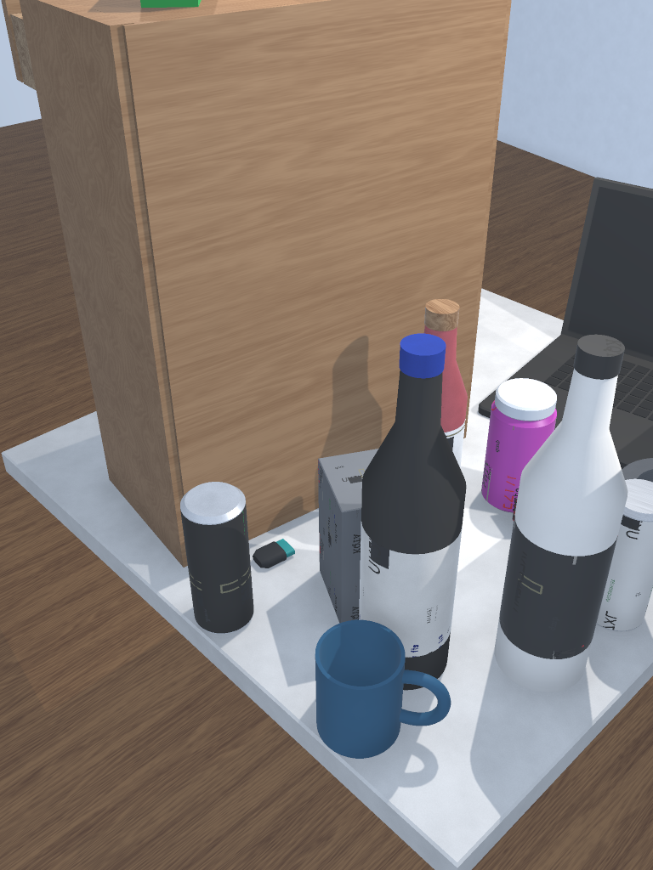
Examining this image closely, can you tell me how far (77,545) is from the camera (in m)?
2.076

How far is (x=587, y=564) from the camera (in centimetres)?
63.2

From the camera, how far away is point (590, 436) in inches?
23.35

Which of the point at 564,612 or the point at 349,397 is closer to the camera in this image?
the point at 564,612

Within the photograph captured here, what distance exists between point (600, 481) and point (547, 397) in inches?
9.73

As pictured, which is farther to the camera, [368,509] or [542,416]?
[542,416]

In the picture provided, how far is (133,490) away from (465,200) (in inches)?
17.07

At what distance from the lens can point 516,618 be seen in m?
0.687

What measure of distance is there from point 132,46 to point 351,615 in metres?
0.480

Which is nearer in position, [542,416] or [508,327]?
[542,416]

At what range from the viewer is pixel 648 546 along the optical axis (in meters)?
0.704

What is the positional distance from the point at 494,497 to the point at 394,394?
0.146 m

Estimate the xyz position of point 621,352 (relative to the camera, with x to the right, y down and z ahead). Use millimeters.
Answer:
(191, -53, 564)

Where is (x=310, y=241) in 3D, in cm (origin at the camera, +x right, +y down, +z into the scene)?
(-1.3, -16.3, 73.7)

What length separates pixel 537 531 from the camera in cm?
62.9

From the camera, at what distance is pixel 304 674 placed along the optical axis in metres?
0.729

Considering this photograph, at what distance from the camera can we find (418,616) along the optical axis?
66.6 centimetres

